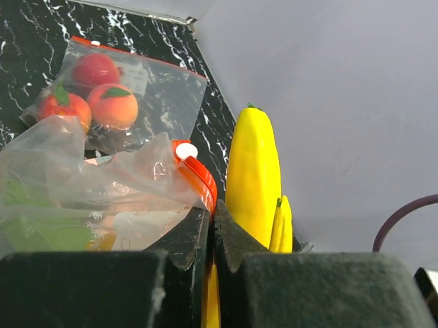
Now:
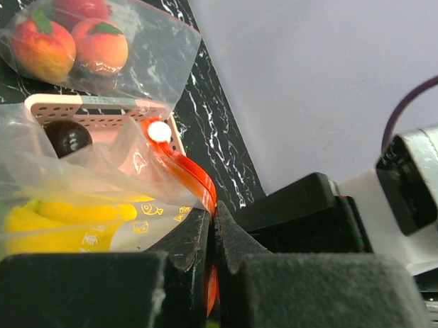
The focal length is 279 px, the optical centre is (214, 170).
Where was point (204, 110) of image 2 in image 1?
[218, 147]
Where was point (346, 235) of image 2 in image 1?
hidden
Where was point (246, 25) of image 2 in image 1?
[254, 62]
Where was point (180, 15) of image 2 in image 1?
[190, 60]
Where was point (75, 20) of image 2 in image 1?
[89, 89]
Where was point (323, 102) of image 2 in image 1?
[336, 129]
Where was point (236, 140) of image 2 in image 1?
hidden
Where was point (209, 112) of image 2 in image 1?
[224, 148]
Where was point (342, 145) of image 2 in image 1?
[361, 171]
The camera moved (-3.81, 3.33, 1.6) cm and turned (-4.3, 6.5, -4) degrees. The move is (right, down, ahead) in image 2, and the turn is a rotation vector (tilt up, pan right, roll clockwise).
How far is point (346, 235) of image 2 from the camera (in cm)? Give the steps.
Same point in image 1: hidden, so can't triangulate
Depth ~ 14.8 cm
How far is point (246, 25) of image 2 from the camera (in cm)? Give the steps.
Same point in image 1: (254, 62)
Lens distortion: small
Without the rotation = (254, 62) rotated by (4.3, -6.5, 4) degrees = (231, 41)
Shift in y = 41 - 25 = 16 px
Pixels from centre = 41 - 170 = -129 px
Depth = (focal length * move down - pixels from centre * move ahead) / shift = (279 * 3.33 - (-129) * 1.6) / 16 = (929.07 - (-206.4)) / 16 = 1135.47 / 16 = 71.0 cm
